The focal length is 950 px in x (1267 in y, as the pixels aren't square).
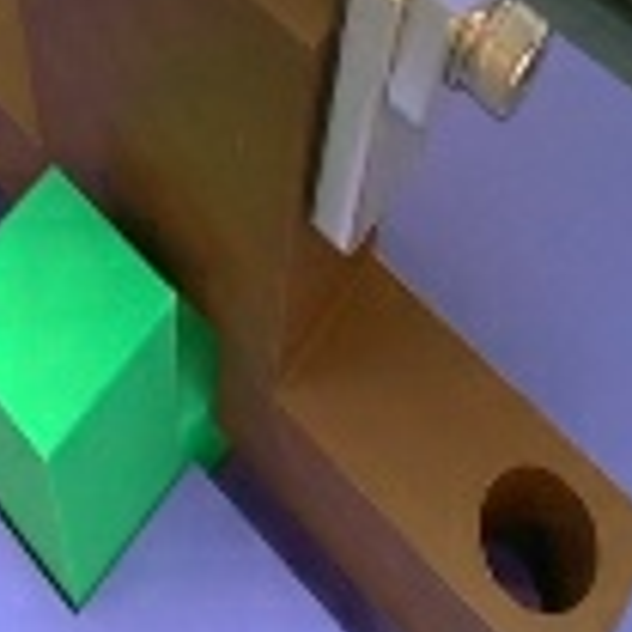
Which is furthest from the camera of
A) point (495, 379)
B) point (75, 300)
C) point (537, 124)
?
point (537, 124)

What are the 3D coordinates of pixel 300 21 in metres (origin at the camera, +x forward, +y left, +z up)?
(0.112, 0.002, 0.026)

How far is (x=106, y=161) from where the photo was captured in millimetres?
167

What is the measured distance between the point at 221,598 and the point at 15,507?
0.04 m

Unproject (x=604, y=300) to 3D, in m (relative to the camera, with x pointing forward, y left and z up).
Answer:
(0.230, -0.064, 0.003)

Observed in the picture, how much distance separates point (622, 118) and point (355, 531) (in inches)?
4.69

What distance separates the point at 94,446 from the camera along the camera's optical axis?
155mm

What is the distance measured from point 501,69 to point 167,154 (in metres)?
0.06

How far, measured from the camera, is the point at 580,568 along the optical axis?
0.587 feet

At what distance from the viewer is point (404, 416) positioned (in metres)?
0.17

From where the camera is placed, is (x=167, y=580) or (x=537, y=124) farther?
(x=537, y=124)

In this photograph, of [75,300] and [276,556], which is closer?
[75,300]

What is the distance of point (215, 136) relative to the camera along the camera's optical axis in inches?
5.35

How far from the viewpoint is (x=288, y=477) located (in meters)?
0.19

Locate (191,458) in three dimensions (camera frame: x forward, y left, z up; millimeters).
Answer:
(201, 27, -23)

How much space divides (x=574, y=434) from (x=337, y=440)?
67mm

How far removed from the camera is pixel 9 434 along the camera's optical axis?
149mm

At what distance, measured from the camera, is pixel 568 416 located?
21.8 cm

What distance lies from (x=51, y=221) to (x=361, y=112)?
0.213 feet

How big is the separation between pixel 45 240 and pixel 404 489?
0.228 ft

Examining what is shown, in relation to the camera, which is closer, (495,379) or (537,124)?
(495,379)

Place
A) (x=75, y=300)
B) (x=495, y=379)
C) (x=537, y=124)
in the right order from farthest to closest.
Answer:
(x=537, y=124) → (x=495, y=379) → (x=75, y=300)

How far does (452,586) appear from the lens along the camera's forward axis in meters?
0.17
